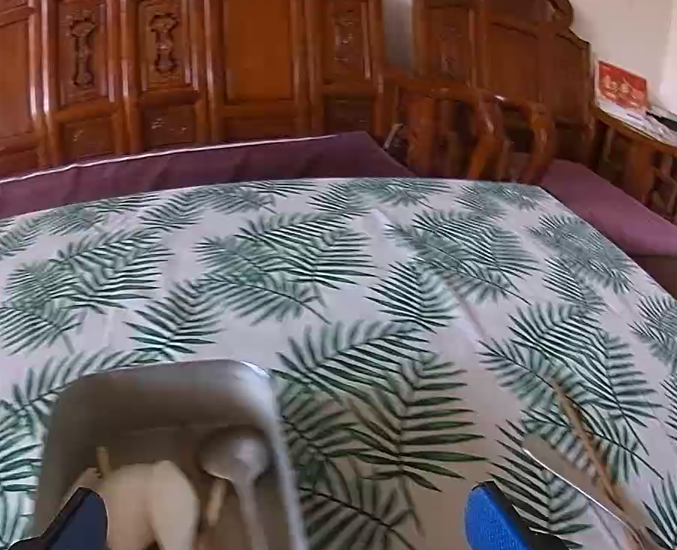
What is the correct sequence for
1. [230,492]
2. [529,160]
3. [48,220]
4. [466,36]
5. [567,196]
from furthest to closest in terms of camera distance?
1. [466,36]
2. [567,196]
3. [529,160]
4. [48,220]
5. [230,492]

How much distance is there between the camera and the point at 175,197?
0.553 m

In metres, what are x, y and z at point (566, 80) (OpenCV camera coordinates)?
(0.794, -0.705, 1.360)

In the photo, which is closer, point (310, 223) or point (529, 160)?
point (310, 223)

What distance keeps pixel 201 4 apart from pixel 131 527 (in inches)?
48.37

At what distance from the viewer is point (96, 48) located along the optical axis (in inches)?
38.79

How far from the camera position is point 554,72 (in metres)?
1.339

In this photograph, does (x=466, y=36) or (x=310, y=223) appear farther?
(x=466, y=36)

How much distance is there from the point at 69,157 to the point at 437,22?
1.102 meters

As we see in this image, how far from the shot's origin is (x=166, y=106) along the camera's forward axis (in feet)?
3.571

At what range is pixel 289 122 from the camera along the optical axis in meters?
1.195

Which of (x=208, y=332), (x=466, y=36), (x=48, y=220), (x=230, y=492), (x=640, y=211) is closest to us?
(x=230, y=492)

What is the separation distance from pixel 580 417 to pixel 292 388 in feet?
0.718

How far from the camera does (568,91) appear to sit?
1372mm

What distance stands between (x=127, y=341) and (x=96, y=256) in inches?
6.13

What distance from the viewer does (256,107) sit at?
1160 millimetres

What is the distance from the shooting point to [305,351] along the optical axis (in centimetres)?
33.5

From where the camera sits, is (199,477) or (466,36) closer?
(199,477)

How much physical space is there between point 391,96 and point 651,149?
828mm

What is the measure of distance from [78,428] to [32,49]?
47.14 inches

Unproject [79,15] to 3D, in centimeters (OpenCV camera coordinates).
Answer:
(-64.0, -73.3, 94.1)

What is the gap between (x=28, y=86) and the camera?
95.3cm

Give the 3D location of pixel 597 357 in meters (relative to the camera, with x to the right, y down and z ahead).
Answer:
(0.236, 0.063, 0.365)
